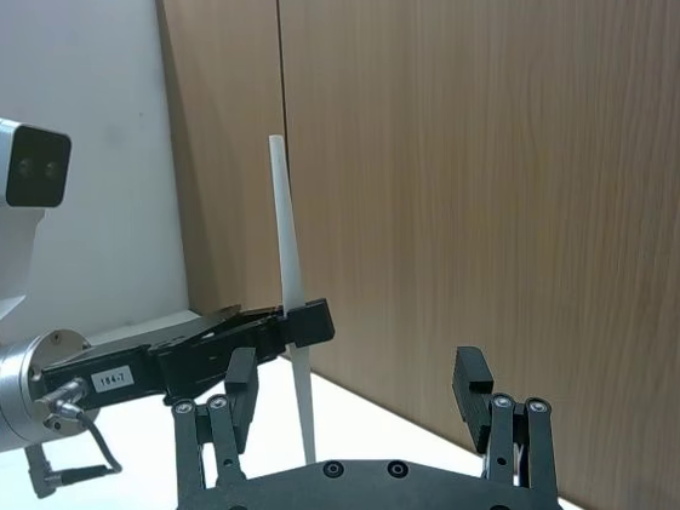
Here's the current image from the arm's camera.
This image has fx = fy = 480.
### Which is nearer to us in this shot, pixel (115, 320) or pixel (666, 45)?
Between pixel (115, 320) and pixel (666, 45), the one closer to the camera is pixel (666, 45).

### Give the depth of pixel (244, 241) relative to the camera. Roughly is fine.
Looking through the camera, pixel (244, 241) is about 30 inches away.

### Find the distance between pixel (363, 271) and the camera. Roughly is fine.
In this image, the depth of pixel (363, 271) is roughly 22 inches.

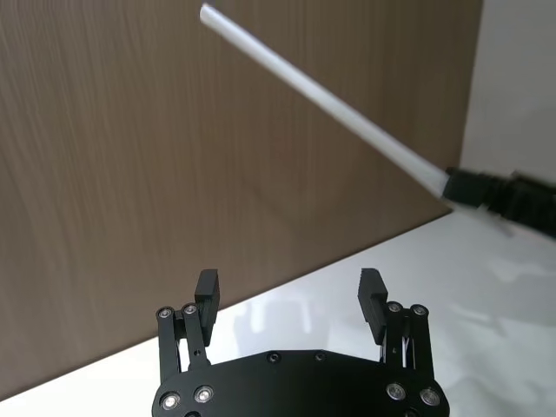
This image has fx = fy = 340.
### Which is nearer to us in this shot, pixel (349, 404) or pixel (320, 269)?
Between pixel (349, 404) and pixel (320, 269), the one closer to the camera is pixel (349, 404).

### Give the depth of pixel (493, 251) relative to the camera. Roughly is fine.
Looking through the camera, pixel (493, 251) is about 24 inches away.

### Find the distance between pixel (485, 369) and the camera. Roughly is fine.
In this image, the depth of pixel (485, 369) is roughly 14 inches.

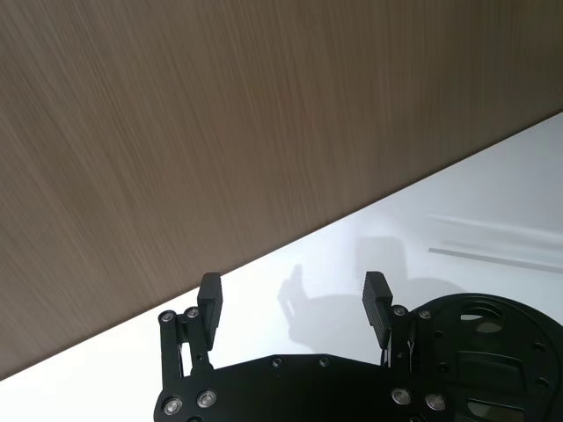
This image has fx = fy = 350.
### Which is nearer to us in this shot, pixel (91, 83) or pixel (456, 45)?
Between pixel (91, 83) and pixel (456, 45), the one closer to the camera is pixel (91, 83).

### Give the depth of pixel (511, 96) relative to the camera. Roughly is fine.
Looking through the camera, pixel (511, 96) is about 21 inches away.

### Find the distance between pixel (235, 59) and the camera. Roughly is fine.
In this image, the depth of pixel (235, 59) is roughly 13 inches.

